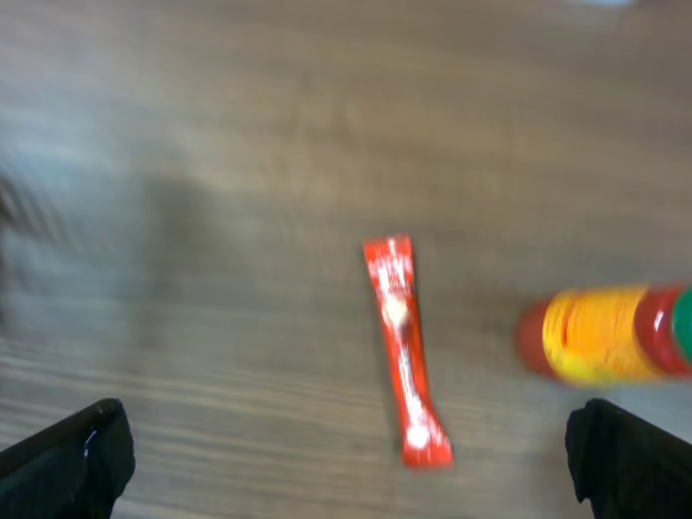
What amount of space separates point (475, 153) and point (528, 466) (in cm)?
23.2

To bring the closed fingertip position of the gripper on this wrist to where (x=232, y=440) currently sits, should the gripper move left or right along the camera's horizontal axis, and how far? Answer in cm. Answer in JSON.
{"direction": "left", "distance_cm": 7.5}

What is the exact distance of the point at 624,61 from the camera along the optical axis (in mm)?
393

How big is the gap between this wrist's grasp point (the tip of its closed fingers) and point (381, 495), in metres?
0.245

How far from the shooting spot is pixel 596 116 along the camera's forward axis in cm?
38.0

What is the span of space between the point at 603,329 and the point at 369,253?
0.155 m

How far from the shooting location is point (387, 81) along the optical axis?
37.1 centimetres

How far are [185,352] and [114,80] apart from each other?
211 mm

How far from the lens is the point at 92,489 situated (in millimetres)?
86

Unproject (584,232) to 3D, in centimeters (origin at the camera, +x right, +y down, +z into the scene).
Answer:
(18.5, -2.1, 35.7)

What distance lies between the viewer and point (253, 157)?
0.348 meters

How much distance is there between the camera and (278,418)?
0.311 metres

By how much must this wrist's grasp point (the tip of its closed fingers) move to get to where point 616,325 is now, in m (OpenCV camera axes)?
(0.136, -0.001, 0.138)

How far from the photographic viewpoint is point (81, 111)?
0.345m

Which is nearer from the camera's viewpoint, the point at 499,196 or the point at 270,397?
the point at 270,397

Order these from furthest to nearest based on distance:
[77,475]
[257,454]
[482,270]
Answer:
[482,270] → [257,454] → [77,475]

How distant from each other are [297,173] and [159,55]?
142mm

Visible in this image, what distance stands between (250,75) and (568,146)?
259 mm

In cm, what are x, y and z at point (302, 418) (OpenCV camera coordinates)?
(-2.9, 10.6, 31.2)

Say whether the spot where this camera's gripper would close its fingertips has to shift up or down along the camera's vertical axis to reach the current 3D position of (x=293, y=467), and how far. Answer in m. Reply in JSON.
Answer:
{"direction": "down", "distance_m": 0.102}

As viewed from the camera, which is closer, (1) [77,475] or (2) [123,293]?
(1) [77,475]

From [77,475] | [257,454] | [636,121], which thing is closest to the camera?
[77,475]

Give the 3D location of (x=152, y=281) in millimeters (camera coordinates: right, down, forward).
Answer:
(-132, 15, 323)

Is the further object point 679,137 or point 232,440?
point 679,137

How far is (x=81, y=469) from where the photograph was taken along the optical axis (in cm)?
8.2

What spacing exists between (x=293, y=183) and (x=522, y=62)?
0.717ft

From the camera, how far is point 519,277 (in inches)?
13.58
